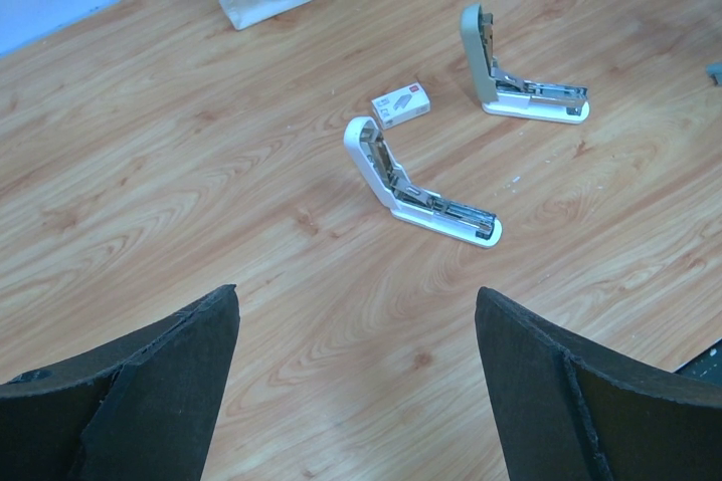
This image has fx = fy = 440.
whats the distance to the grey stapler near x=480, y=67 from the gripper fingers
A. 6.7 inches
B. 13.1 inches
Answer: B. 13.1 inches
Tell me how much farther the gripper must advance to line up with the white stapler near x=409, y=192.
A. 4.3 inches
B. 25.5 inches
C. 14.1 inches
D. 7.8 inches
Answer: D. 7.8 inches
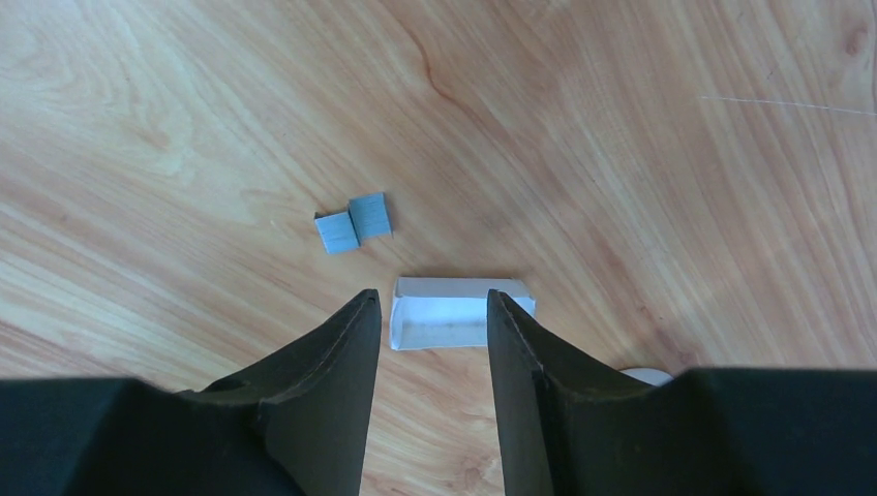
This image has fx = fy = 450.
whats the distance to the staples near x=355, y=221 from the gripper fingers
A. 6.5 inches
B. 3.1 inches
C. 13.7 inches
D. 1.5 inches
Answer: D. 1.5 inches
Tell me how much farther the gripper must advance to line up with the small open white box near x=460, y=313. In inches, please.
Answer: 0.6 inches
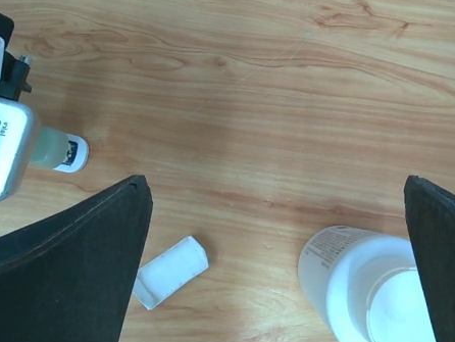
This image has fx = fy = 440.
whats the distance to the white pot near x=376, y=304 from the gripper fingers
A. 2.4 inches
B. 6.3 inches
C. 3.9 inches
Answer: C. 3.9 inches
